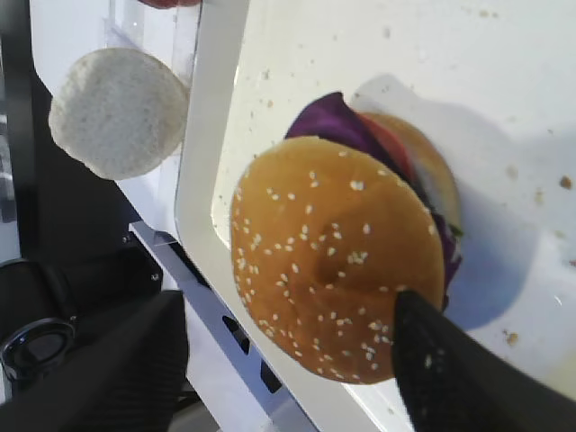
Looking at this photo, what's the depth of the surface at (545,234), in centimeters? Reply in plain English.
Looking through the camera, the surface at (545,234) is about 15.1 cm away.

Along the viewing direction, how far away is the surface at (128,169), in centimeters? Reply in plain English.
The camera sees the surface at (128,169) at a depth of 30.4 cm.

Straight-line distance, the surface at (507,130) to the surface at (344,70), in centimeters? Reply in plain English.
The surface at (507,130) and the surface at (344,70) are 8.0 cm apart.

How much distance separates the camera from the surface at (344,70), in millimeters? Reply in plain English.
From where the picture was taken, the surface at (344,70) is about 204 mm away.

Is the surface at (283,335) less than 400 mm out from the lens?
yep

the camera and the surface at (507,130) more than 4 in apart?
yep

